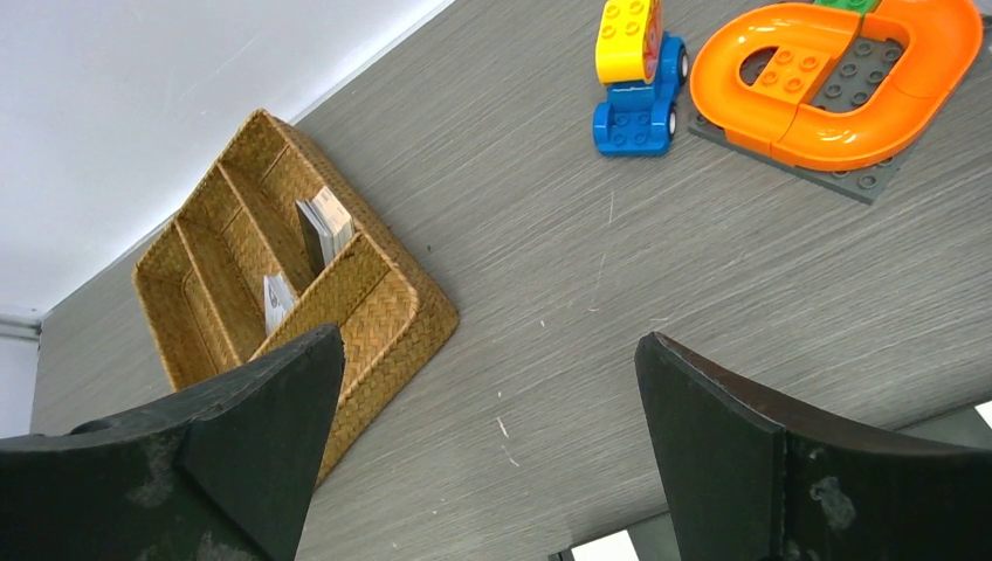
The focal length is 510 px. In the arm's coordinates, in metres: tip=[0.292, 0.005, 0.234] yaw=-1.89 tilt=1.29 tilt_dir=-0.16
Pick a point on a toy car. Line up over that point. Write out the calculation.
Toy car: pixel (638, 70)
Where the gripper would land: (660, 412)
Error right in the picture ≈ 0.026 m, ignoring height (the point only appears left of the landing spot because of the viewpoint)
Error up in the picture ≈ 0.213 m
Picture right, in the arm's axes = (cos(yaw), sin(yaw)) = (cos(-1.89), sin(-1.89)) = (-0.314, -0.949)
Picture up, in the arm's axes = (-sin(yaw), cos(yaw)) = (0.949, -0.314)
Move = error right × picture right + error up × picture up = 0.026 × (-0.314, -0.949) + 0.213 × (0.949, -0.314) = (0.194, -0.092) m
Target = tip + move = (0.292, 0.005) + (0.194, -0.092) = (0.486, -0.087) m
Length of the move = √(0.194² + (-0.092)²) = 0.215 m
Lined up to begin with (within 0.02 m)? 0.215 ≥ 0.02, so no
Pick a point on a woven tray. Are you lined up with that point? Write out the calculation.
Woven tray: pixel (387, 309)
Where the gripper would land: (660, 412)
Error right in the picture ≈ -0.231 m
Error up in the picture ≈ 0.104 m
Picture right, in the arm's axes = (cos(yaw), sin(yaw)) = (cos(-1.89), sin(-1.89)) = (-0.314, -0.949)
Picture up, in the arm's axes = (-sin(yaw), cos(yaw)) = (0.949, -0.314)
Move = error right × picture right + error up × picture up = -0.231 × (-0.314, -0.949) + 0.104 × (0.949, -0.314) = (0.171, 0.187) m
Target = tip + move = (0.292, 0.005) + (0.171, 0.187) = (0.463, 0.192) m
Length of the move = √(0.171² + 0.187²) = 0.253 m
Lined up (within 0.02 m)? 0.253 ≥ 0.02, so no
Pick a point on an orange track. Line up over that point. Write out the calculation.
Orange track: pixel (837, 82)
Where the gripper would land: (660, 412)
Error right in the picture ≈ 0.138 m
Error up in the picture ≈ 0.195 m
Picture right, in the arm's axes = (cos(yaw), sin(yaw)) = (cos(-1.89), sin(-1.89)) = (-0.314, -0.949)
Picture up, in the arm's axes = (-sin(yaw), cos(yaw)) = (0.949, -0.314)
Move = error right × picture right + error up × picture up = 0.138 × (-0.314, -0.949) + 0.195 × (0.949, -0.314) = (0.142, -0.192) m
Target = tip + move = (0.292, 0.005) + (0.142, -0.192) = (0.434, -0.187) m
Length of the move = √(0.142² + (-0.192)²) = 0.239 m
Lined up to begin with (within 0.02 m)? 0.239 ≥ 0.02, so no
